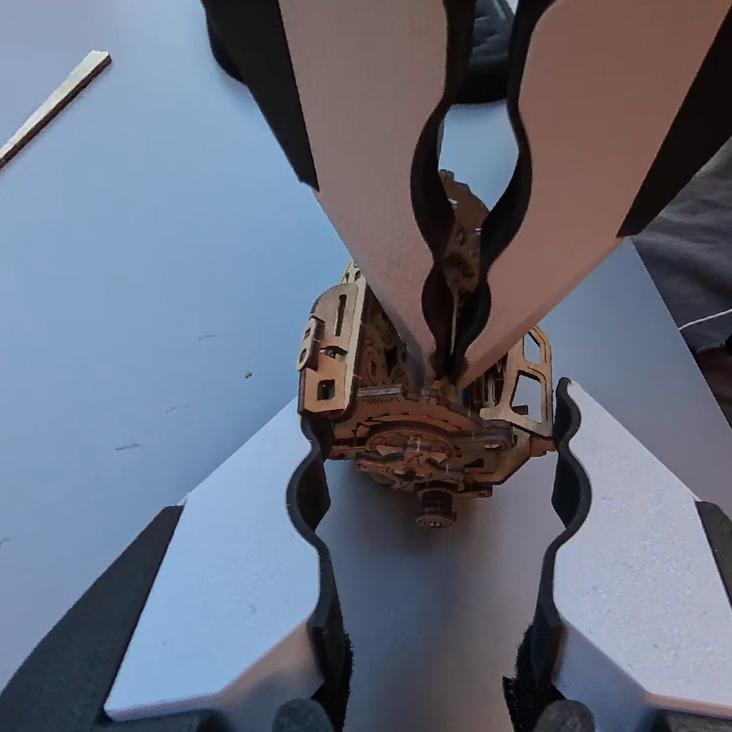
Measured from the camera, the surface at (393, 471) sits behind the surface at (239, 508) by 44 mm.
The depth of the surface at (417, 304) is 117 mm.
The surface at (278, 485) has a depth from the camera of 97 mm.
